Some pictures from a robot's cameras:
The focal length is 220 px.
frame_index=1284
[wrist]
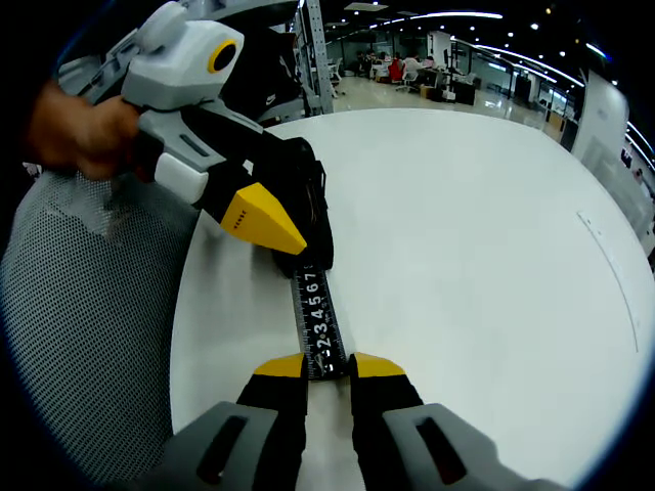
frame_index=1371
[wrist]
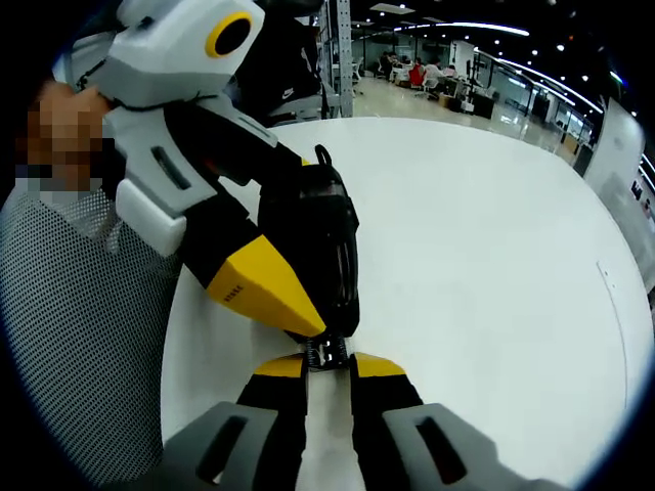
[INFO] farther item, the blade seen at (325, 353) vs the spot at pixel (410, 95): The spot at pixel (410, 95)
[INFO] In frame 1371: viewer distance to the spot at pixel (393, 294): 150mm
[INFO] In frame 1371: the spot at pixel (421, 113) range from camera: 2648mm
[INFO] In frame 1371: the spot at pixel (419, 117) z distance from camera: 2505mm
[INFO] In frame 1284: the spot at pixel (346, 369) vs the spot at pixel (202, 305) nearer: The spot at pixel (346, 369)
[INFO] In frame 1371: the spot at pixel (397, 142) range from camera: 306mm
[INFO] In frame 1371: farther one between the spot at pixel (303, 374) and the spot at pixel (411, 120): The spot at pixel (411, 120)
